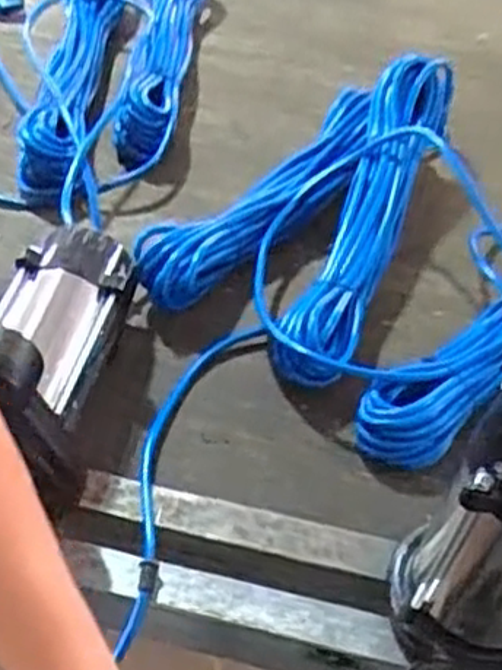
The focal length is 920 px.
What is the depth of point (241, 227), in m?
0.78
